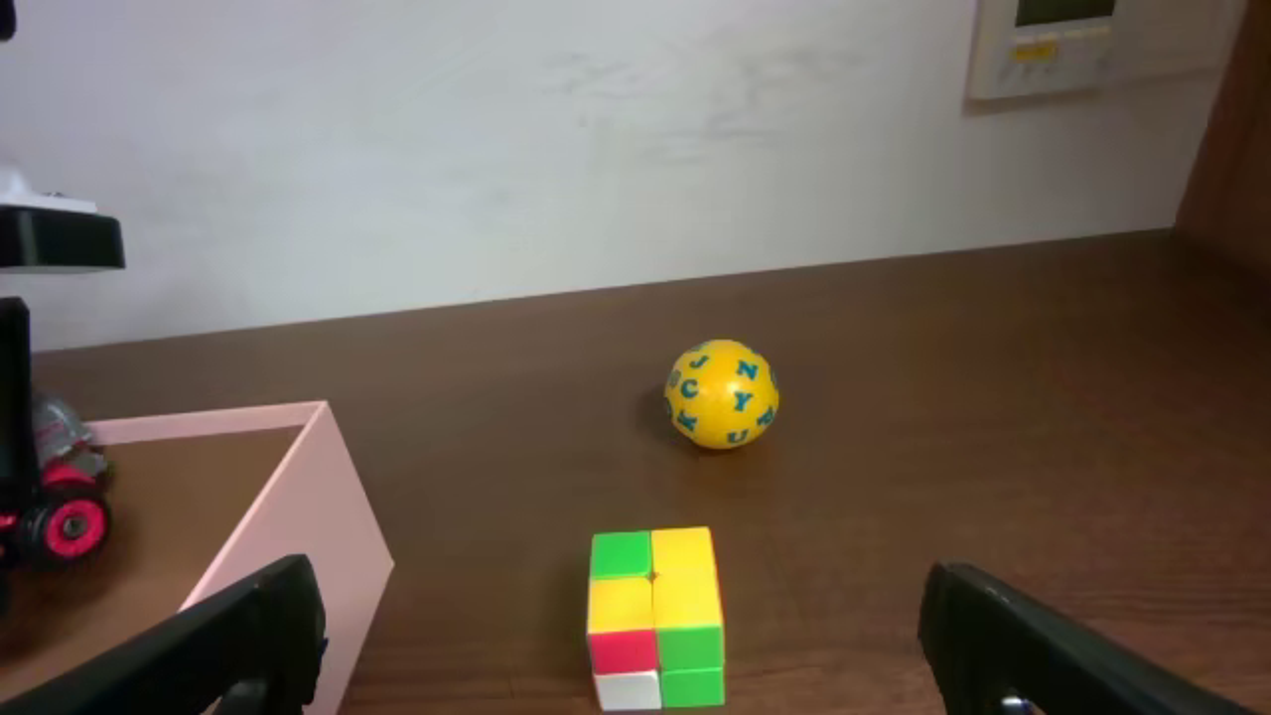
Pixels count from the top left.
Q: Can you estimate how far the colour cube at 656,614 is from the ball at 721,384? Roughly is fine. Tell me briefly.
A: I'd say 0.15 m.
Q: ok so the ball and the colour cube at 656,614, which one is further away from the camera in this shot
Tell me briefly.
A: The ball is the more distant one.
Q: To grasp the ball, what opening width is needed? Roughly is fine. Tell me briefly.
A: It's about 0.06 m across.
